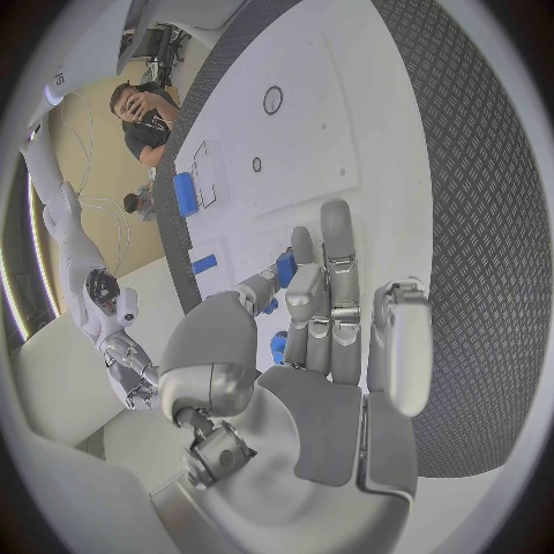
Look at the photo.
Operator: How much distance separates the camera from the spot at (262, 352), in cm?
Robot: 26.4 cm
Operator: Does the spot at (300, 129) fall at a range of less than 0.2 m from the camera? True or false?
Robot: true
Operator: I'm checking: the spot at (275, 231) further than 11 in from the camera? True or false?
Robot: false
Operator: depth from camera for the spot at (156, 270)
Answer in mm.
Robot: 947 mm
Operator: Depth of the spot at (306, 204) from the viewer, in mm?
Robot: 127 mm
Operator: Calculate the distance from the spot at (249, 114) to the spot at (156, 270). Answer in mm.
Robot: 1199 mm
